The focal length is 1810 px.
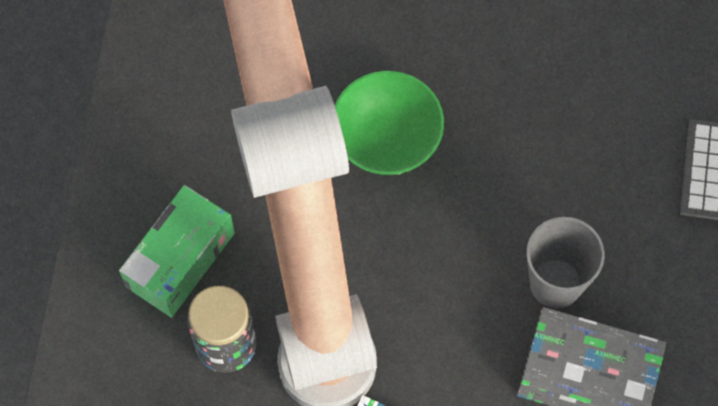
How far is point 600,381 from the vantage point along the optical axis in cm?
209.7

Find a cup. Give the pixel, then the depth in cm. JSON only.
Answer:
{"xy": [563, 260], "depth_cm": 220.5}

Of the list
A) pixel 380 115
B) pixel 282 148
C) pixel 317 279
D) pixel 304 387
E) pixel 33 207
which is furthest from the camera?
pixel 33 207

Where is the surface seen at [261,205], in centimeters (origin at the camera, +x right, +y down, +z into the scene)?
(-12.1, 0.4, 223.7)

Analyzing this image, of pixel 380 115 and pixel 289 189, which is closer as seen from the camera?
pixel 289 189

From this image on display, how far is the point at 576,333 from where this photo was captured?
2117 millimetres

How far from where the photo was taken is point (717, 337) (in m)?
2.18

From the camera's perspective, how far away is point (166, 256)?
214.2 cm

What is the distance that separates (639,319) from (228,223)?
0.51 meters

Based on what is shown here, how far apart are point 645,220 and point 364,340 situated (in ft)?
1.38

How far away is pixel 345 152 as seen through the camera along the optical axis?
1749 millimetres

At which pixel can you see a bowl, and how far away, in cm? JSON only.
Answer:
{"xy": [389, 122], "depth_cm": 227.2}

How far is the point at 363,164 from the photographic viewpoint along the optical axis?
2.23 meters

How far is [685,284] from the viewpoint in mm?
2201

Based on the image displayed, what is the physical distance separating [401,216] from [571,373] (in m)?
0.29

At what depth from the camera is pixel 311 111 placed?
68.66 inches

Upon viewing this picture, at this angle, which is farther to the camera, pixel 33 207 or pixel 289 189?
pixel 33 207

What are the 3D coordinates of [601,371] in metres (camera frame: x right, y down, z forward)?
(0.281, 0.196, 2.101)

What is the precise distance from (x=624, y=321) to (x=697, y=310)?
0.09 metres
